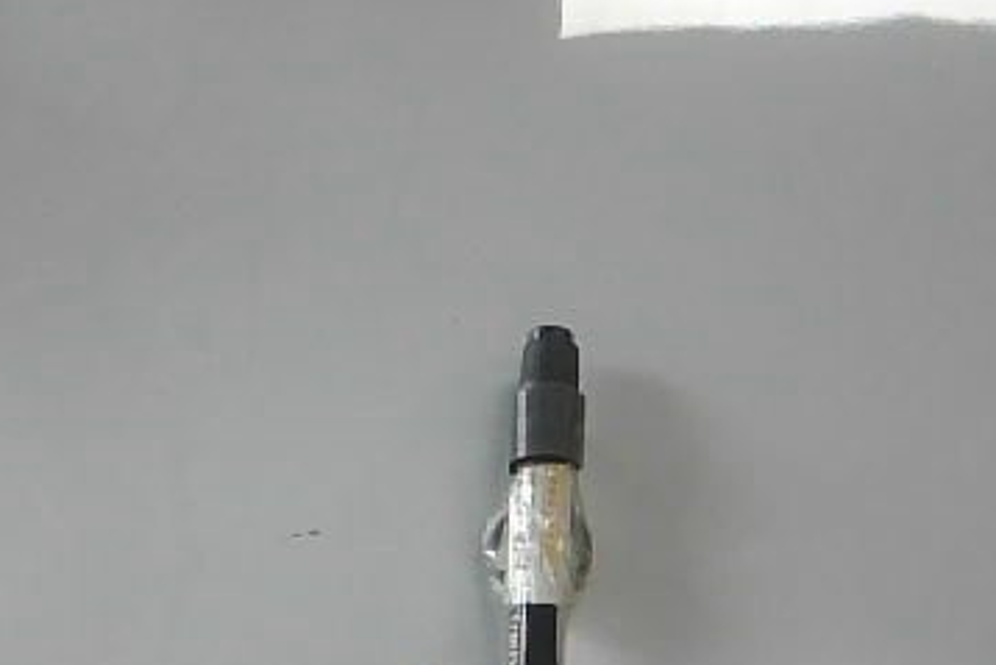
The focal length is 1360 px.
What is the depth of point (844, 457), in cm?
38.6
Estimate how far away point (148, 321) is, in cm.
39.4
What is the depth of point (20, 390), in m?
0.389
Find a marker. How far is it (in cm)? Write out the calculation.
Location: (538, 546)
Edge pixels: (500, 580), (584, 576)
Span in pixels = sqrt((584 - 500)**2 + (580 - 576)**2) = 84 px
True span ~ 2.3 cm
Depth = focal length * true span / span in pixels = 1360 * 2.3 / 84 = 37.2 cm
